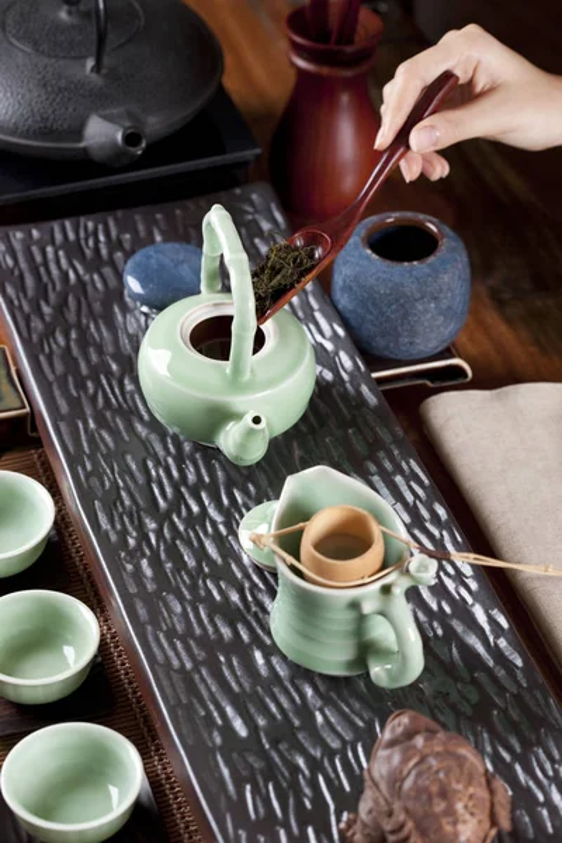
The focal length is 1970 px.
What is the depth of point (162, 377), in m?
1.020
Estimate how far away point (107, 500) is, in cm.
102.4
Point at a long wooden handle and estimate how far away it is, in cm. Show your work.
Pixel: (403, 136)
Edges: (346, 215), (451, 72)
Span in pixels = √((451 - 346)² + (215 - 72)²) = 177 px
Real span ≈ 10.0 cm
Depth = focal length × real span / span in pixels = 1970 × 10.0 / 177 = 111.3 cm
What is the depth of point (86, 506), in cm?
102.0
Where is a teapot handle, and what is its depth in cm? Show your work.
Pixel: (239, 285)
Edges: (214, 205), (247, 377)
Span in pixels = √((247 - 214)² + (377 - 205)²) = 175 px
Real span ≈ 8.7 cm
Depth = focal length × real span / span in pixels = 1970 × 8.7 / 175 = 97.9 cm
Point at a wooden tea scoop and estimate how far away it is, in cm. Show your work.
Pixel: (350, 217)
Edges: (263, 323), (454, 73)
Span in pixels = √((454 - 263)² + (323 - 73)²) = 315 px
Real span ≈ 17.3 cm
Depth = focal length × real span / span in pixels = 1970 × 17.3 / 315 = 108.2 cm
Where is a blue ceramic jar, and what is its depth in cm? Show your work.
Pixel: (402, 285)
Edges: (401, 212), (403, 358)
Span in pixels = √((403 - 401)² + (358 - 212)²) = 146 px
Real span ≈ 8.5 cm
Depth = focal length × real span / span in pixels = 1970 × 8.5 / 146 = 114.7 cm
